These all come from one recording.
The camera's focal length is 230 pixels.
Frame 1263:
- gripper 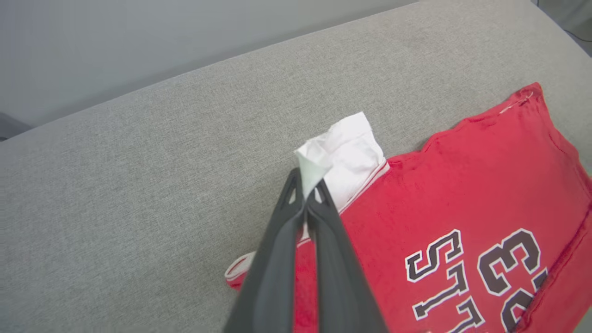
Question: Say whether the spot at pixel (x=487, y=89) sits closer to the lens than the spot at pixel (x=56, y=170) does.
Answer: No

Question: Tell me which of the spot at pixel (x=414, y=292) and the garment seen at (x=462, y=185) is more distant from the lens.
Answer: The garment seen at (x=462, y=185)

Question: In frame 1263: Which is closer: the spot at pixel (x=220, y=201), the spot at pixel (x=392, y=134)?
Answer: The spot at pixel (x=220, y=201)

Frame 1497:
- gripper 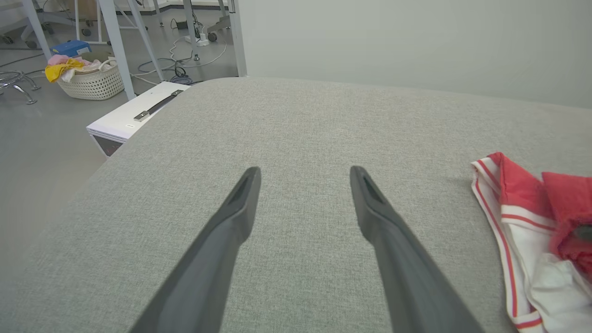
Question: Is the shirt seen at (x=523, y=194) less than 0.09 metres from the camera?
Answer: No

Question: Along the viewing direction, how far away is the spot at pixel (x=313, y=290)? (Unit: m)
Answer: 0.180 metres

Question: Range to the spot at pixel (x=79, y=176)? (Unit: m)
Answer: 0.783 metres

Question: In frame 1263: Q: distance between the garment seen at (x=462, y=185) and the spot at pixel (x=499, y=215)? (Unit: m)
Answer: 0.051 metres

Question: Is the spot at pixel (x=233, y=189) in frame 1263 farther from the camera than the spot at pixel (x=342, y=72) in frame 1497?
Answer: No

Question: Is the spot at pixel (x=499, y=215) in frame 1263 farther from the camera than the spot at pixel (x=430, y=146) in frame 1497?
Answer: No

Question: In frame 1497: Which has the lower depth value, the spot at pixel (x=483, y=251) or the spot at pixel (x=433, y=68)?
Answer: The spot at pixel (x=483, y=251)

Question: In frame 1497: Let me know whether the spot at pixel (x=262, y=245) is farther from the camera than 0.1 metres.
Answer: Yes

